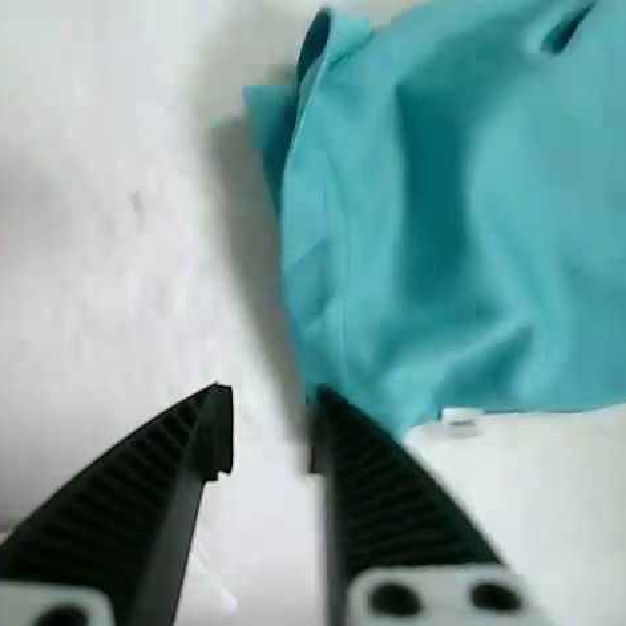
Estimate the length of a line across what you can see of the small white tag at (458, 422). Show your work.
Actual span ≈ 1.4 cm
Edges: (441, 422), (477, 422)
Apparent span = 477 - 441 = 36 px
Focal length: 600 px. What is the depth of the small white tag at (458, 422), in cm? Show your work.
Depth = focal length × actual span / apparent span = 600 × 1.4 / 36 = 23.3 cm
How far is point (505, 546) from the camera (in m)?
0.24
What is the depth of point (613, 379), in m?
0.22
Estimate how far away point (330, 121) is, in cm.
19.3
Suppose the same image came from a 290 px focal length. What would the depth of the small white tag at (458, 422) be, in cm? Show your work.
Depth = focal length × actual span / apparent span = 290 × 1.4 / 36 = 11.3 cm
